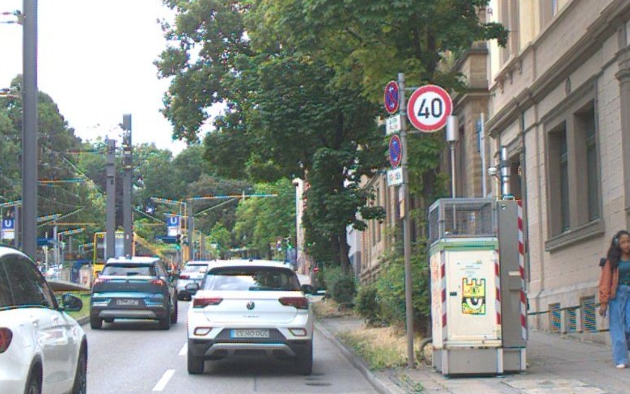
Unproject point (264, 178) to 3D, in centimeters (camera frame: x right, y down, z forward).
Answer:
(-174, -61, 4453)

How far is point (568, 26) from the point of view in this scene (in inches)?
891

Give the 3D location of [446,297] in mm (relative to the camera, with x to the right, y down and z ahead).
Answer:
(1581, 1152, 15794)

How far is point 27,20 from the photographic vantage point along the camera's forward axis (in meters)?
28.9

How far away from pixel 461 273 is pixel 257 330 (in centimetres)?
303

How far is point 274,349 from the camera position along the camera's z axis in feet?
56.5

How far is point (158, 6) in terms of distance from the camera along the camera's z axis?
40.3 metres

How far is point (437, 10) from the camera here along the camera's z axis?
1757 centimetres

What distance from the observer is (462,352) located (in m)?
16.0

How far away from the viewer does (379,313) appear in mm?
25235

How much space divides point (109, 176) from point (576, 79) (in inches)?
1407

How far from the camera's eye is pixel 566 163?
23.8m

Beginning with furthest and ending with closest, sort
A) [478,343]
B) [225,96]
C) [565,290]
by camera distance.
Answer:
[225,96] > [565,290] > [478,343]

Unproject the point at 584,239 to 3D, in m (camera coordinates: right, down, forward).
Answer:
(4.38, 0.66, 21.43)

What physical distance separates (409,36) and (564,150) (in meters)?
6.00

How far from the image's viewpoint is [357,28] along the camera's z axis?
1962 cm

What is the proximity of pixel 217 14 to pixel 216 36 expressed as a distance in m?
1.43

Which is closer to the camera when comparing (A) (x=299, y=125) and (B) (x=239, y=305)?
(B) (x=239, y=305)

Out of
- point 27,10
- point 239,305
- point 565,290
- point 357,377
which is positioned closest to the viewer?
point 239,305

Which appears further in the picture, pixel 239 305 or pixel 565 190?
pixel 565 190

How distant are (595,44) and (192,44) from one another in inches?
812

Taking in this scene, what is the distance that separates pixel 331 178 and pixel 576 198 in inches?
477
